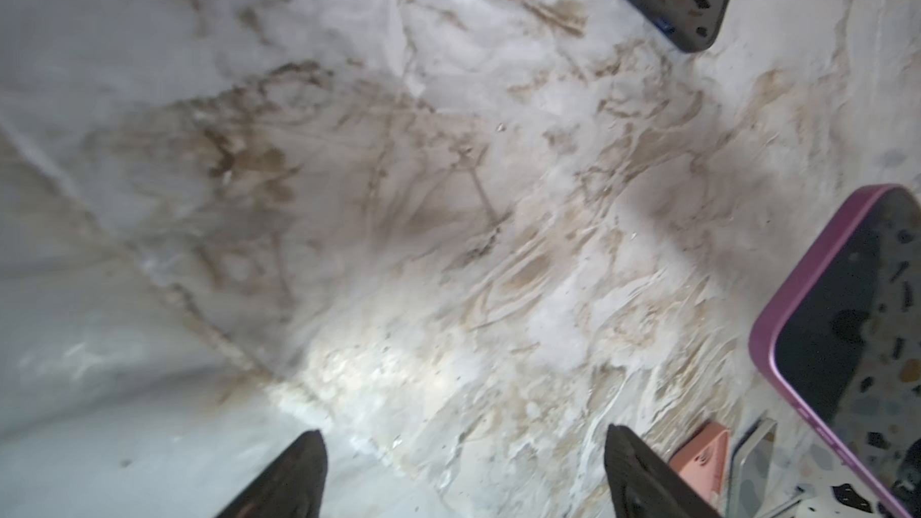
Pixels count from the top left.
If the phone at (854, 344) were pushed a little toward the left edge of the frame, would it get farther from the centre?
No.
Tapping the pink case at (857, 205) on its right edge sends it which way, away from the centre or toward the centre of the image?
Toward the centre.
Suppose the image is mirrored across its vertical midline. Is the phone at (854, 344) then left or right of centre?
Left.
